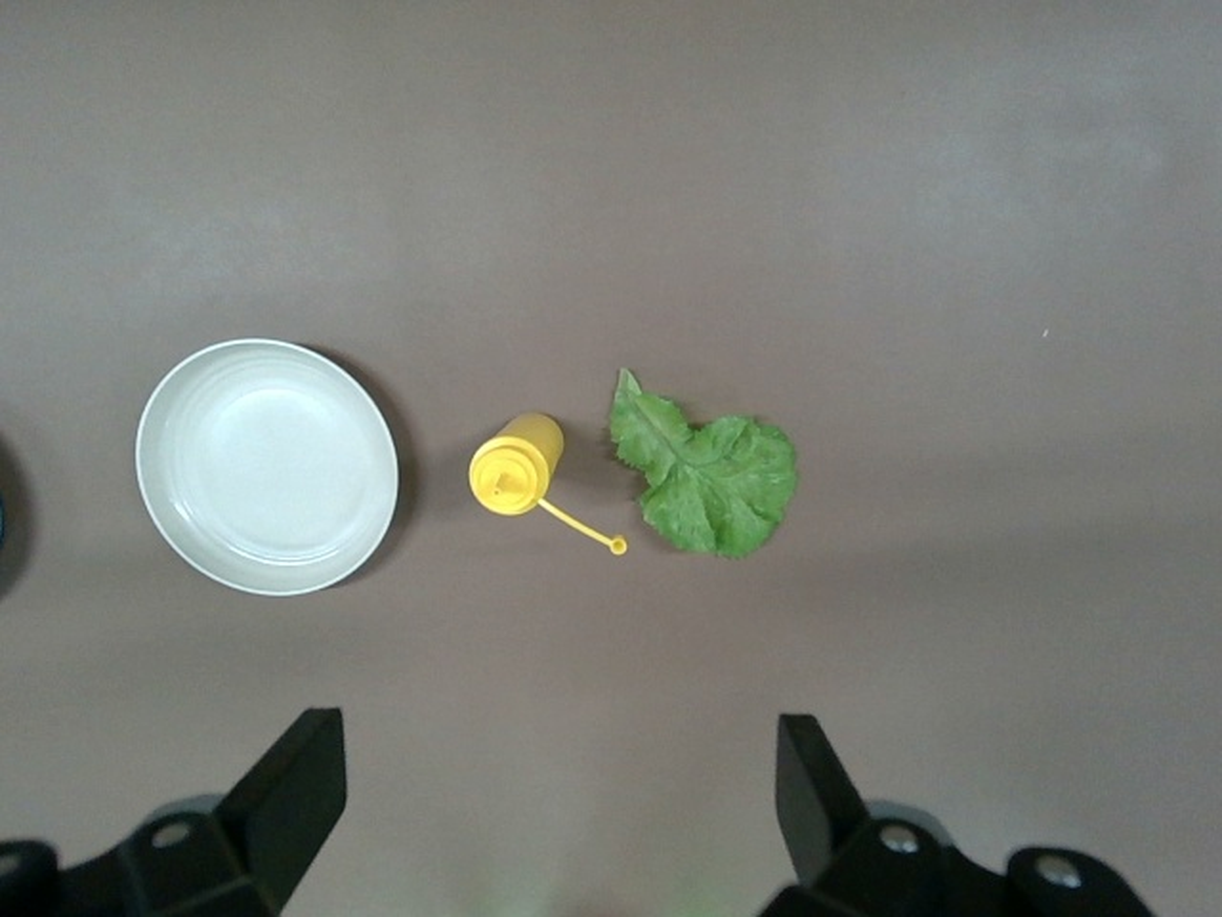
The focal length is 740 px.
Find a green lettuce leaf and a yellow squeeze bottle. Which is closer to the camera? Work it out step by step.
Green lettuce leaf: pixel (722, 478), depth ≈ 56.3 cm
Yellow squeeze bottle: pixel (516, 463), depth ≈ 42.5 cm
Comparison: 42.5 < 56.3
Closer to the camera: yellow squeeze bottle
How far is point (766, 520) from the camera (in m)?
0.573
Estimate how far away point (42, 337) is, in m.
0.559
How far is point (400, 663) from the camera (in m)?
0.611
